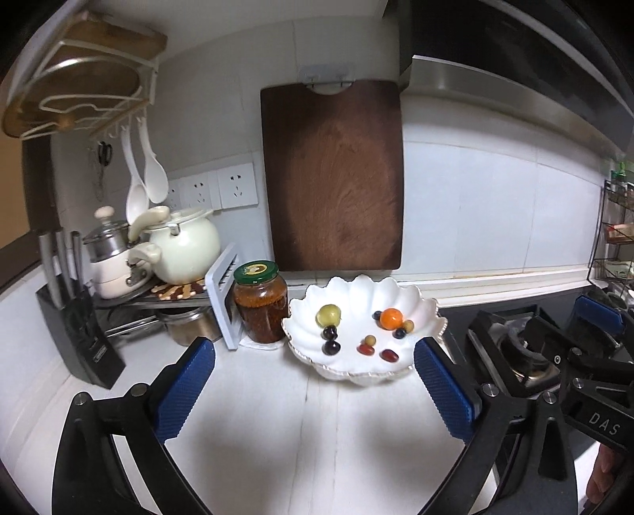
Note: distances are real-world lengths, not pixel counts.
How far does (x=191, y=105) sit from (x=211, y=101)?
52 millimetres

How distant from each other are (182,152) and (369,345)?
56.2 centimetres

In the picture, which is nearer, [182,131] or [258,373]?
[258,373]

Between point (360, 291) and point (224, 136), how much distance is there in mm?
449

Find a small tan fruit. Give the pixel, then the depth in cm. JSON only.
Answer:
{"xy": [408, 325], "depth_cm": 42.3}

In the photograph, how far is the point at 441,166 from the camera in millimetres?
424

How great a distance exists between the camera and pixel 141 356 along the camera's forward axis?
416 mm

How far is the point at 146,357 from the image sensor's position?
414mm

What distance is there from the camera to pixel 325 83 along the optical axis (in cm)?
36.9

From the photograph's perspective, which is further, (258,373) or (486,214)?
(486,214)

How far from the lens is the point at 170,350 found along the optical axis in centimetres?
43.9

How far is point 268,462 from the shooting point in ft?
0.773

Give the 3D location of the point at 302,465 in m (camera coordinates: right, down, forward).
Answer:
(-0.014, 0.245, 0.231)

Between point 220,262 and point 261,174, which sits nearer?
point 220,262

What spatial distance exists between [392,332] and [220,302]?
1.045ft

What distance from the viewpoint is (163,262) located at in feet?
1.243

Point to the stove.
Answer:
(522, 349)

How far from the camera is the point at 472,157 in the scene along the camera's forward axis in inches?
15.88

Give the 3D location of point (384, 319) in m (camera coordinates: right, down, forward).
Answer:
(0.135, 0.096, 0.444)
